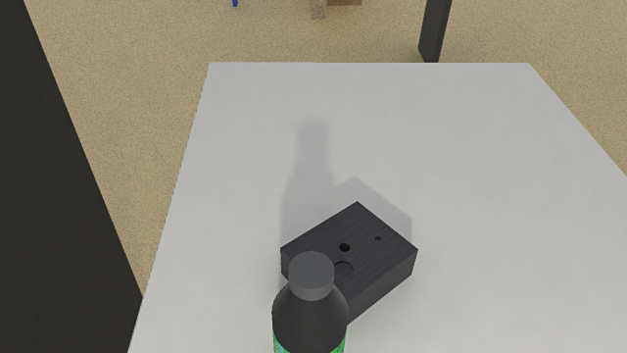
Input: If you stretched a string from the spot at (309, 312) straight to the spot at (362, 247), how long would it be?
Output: 168 mm.
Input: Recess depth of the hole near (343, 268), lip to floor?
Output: 3 mm.
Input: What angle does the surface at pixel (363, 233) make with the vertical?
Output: 90°.
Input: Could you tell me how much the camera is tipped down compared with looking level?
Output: 41°.
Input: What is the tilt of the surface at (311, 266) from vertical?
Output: 90°.
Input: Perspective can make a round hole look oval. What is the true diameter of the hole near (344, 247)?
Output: 11 mm.
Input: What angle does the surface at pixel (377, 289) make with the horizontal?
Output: 90°.
